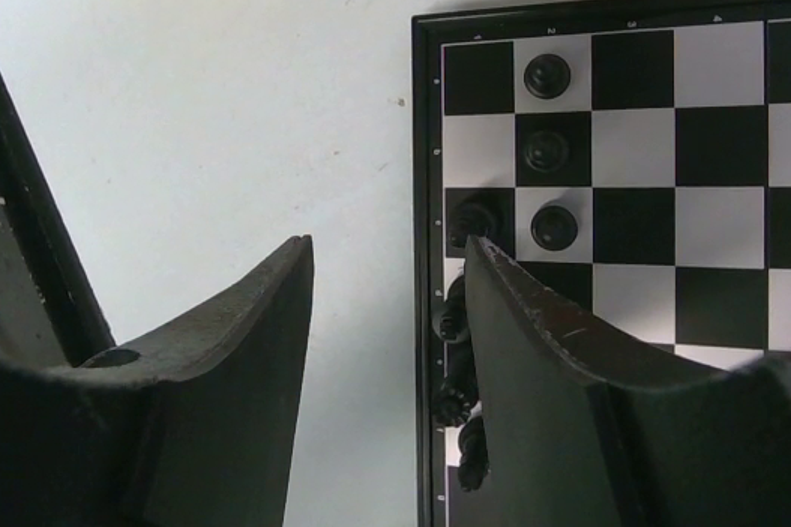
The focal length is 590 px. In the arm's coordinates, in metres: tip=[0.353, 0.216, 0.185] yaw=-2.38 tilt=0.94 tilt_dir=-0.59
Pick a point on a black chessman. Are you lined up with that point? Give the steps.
Black chessman: at (473, 449)
Spot straight below the gripper: (472, 223)
Gap right in the image ≈ 0.001 m
Gap up in the image ≈ -0.105 m
Image right, in the arm's axes = (cos(yaw), sin(yaw)) = (cos(-2.38), sin(-2.38)) = (-0.724, -0.690)
Image up, in the arm's axes = (-sin(yaw), cos(yaw)) = (0.690, -0.724)
Move = gap right × image right + gap up × image up = 0.001 × (-0.724, -0.690) + (-0.105) × (0.690, -0.724) = (-0.073, 0.075) m
Goal = tip + move = (0.353, 0.216) + (-0.073, 0.075) = (0.280, 0.291) m
Length of the move = √((-0.073)² + 0.075²) = 0.105 m
Lined up (within 0.02 m)? 0.105 ≥ 0.02, so no
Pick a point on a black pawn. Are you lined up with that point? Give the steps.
Black pawn: at (547, 77)
Spot straight below the gripper: (472, 223)
Gap right in the image ≈ 0.036 m
Gap up in the image ≈ 0.068 m
Image right, in the arm's axes = (cos(yaw), sin(yaw)) = (cos(-2.38), sin(-2.38)) = (-0.724, -0.690)
Image up, in the arm's axes = (-sin(yaw), cos(yaw)) = (0.690, -0.724)
Move = gap right × image right + gap up × image up = 0.036 × (-0.724, -0.690) + 0.068 × (0.690, -0.724) = (0.021, -0.074) m
Goal = tip + move = (0.353, 0.216) + (0.021, -0.074) = (0.374, 0.142) m
Length of the move = √(0.021² + (-0.074)²) = 0.077 m
Lined up (within 0.02 m)? 0.077 ≥ 0.02, so no
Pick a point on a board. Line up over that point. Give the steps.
Board: at (704, 164)
Spot straight below the gripper: (472, 223)
Gap right in the image ≈ 0.103 m
Gap up in the image ≈ 0.026 m
Image right, in the arm's axes = (cos(yaw), sin(yaw)) = (cos(-2.38), sin(-2.38)) = (-0.724, -0.690)
Image up, in the arm's axes = (-sin(yaw), cos(yaw)) = (0.690, -0.724)
Move = gap right × image right + gap up × image up = 0.103 × (-0.724, -0.690) + 0.026 × (0.690, -0.724) = (-0.057, -0.090) m
Goal = tip + move = (0.353, 0.216) + (-0.057, -0.090) = (0.296, 0.126) m
Length of the move = √((-0.057)² + (-0.090)²) = 0.107 m
Lined up already (within 0.02 m)? 0.107 ≥ 0.02, so no
